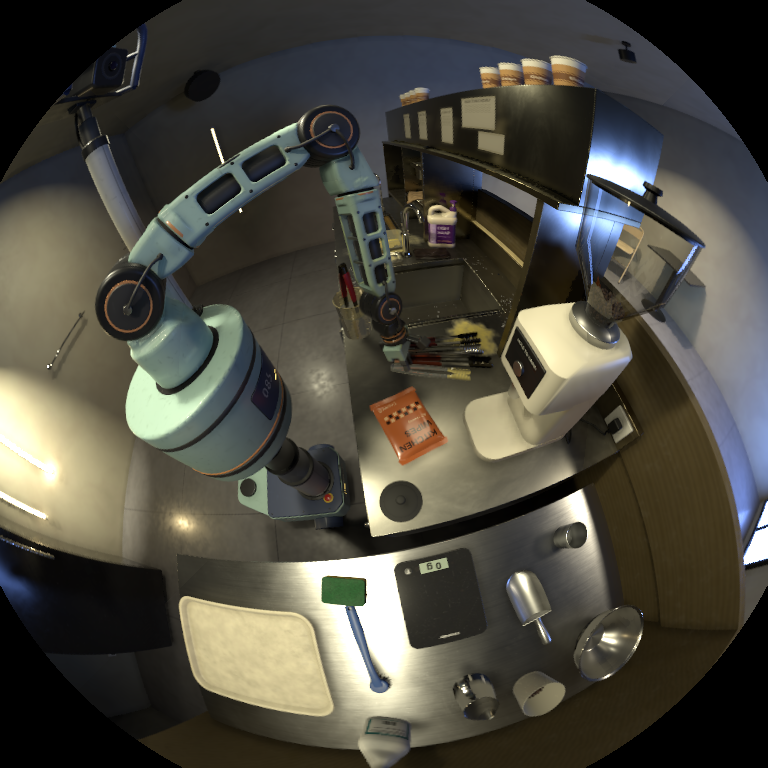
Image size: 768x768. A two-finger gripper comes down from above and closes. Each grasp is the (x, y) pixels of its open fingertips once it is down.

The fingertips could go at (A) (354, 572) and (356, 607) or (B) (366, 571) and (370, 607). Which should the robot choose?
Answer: A

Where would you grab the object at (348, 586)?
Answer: [[342, 571], [344, 607]]

